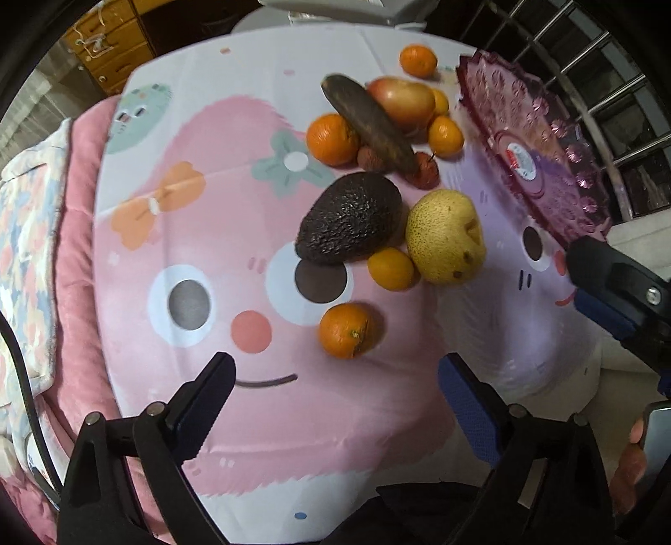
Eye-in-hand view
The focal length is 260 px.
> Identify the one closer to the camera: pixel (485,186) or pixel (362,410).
pixel (362,410)
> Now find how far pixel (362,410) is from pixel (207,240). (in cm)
19.2
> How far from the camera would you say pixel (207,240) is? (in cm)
19.4
